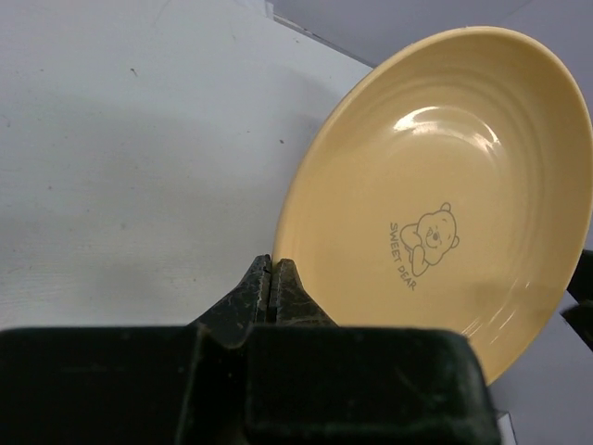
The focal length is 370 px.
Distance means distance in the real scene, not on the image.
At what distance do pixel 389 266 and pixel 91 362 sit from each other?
0.17 metres

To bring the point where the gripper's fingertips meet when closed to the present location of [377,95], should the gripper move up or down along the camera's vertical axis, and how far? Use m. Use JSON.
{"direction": "up", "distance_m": 0.071}

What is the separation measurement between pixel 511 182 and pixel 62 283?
0.35 metres

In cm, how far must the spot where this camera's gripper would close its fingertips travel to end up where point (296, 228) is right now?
1.8

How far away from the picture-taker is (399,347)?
0.109 ft

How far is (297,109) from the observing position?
559 millimetres

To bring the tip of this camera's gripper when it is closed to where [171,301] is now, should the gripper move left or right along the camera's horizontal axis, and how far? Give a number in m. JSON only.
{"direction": "left", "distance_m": 0.112}

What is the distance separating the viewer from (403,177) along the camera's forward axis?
0.590 ft

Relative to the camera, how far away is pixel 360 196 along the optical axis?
171mm

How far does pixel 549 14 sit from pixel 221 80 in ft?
2.04

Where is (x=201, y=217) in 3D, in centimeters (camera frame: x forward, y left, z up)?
(40.7, 9.8, 1.0)

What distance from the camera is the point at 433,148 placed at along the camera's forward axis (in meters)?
0.18

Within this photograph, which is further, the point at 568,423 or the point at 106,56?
the point at 568,423

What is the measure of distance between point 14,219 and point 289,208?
27.6 centimetres

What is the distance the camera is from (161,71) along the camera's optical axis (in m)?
0.43

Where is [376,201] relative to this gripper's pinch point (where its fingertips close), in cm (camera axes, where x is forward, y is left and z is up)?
(2.7, -4.8, 2.9)

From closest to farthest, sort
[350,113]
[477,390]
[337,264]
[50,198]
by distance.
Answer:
1. [477,390]
2. [350,113]
3. [337,264]
4. [50,198]

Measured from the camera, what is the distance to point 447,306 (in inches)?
8.55

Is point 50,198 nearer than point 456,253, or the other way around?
point 456,253

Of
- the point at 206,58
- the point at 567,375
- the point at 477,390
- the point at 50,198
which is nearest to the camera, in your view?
the point at 477,390

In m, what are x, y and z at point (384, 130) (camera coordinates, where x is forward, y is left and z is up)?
(0.167, -0.044, 0.044)

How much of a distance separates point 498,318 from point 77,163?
37.1cm

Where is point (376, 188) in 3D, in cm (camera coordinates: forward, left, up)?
(17.4, -4.2, 1.8)

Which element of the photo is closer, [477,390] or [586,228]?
[477,390]

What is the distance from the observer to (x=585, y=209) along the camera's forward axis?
8.13 inches

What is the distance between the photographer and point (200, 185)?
1.369 feet

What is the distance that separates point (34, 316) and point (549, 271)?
37.5cm
